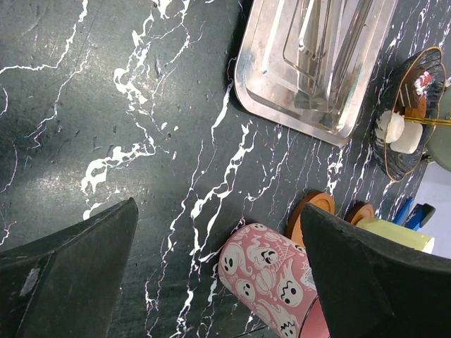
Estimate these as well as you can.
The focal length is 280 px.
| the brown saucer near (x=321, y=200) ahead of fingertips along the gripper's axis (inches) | 6.0 |
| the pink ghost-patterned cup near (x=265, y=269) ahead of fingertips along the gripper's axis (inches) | 0.6 |
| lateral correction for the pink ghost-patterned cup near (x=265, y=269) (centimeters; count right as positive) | 4.4 |
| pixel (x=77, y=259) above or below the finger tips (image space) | below |
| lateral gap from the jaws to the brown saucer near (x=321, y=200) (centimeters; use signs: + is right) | 15.2 |
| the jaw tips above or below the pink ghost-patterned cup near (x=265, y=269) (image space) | above |
